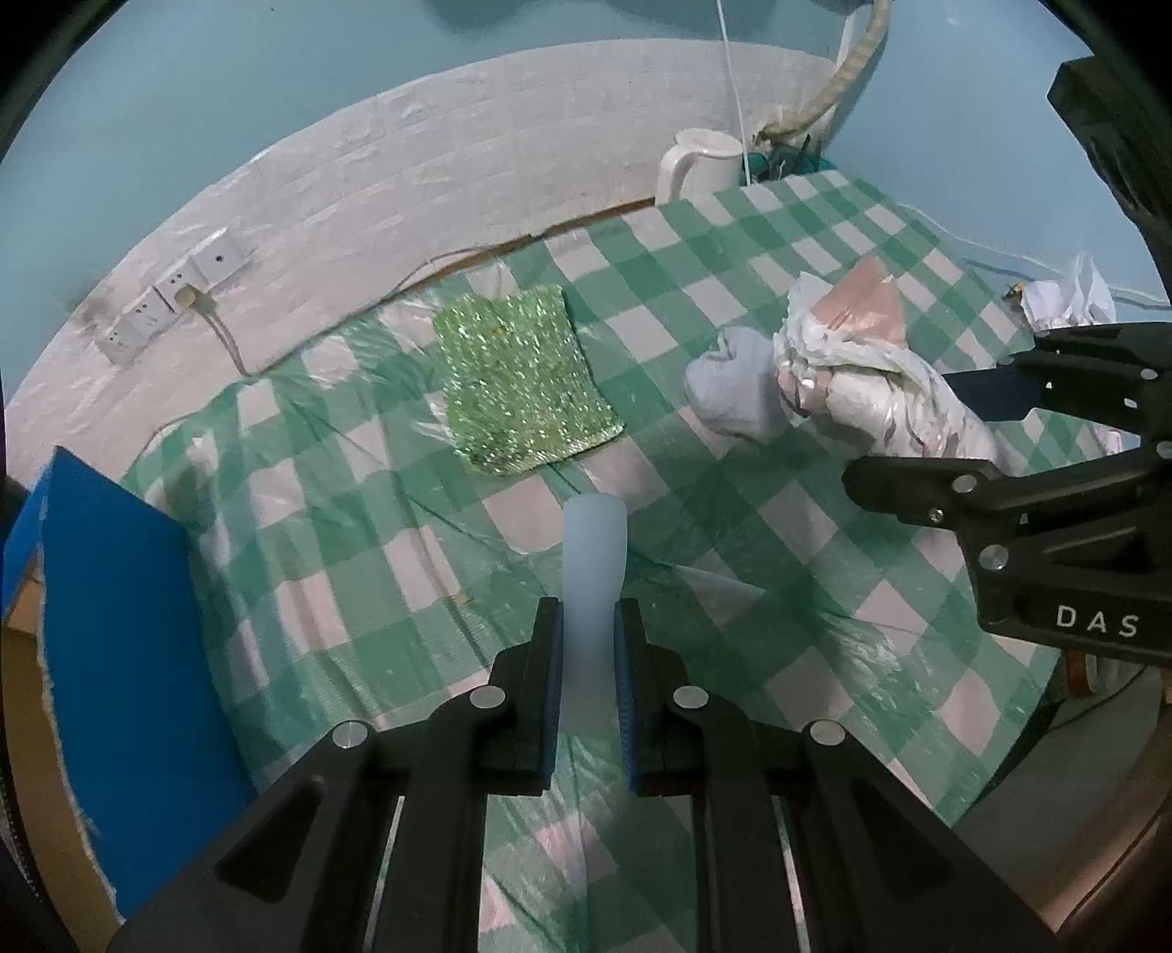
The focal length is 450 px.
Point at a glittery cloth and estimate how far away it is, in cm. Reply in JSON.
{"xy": [527, 405], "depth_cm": 21.4}
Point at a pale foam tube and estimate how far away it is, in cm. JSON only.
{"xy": [592, 531], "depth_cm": 13.1}
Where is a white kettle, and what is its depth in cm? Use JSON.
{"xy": [702, 163], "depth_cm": 57.6}
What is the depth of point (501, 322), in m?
0.229
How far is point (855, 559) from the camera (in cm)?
19.0
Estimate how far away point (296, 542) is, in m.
0.180
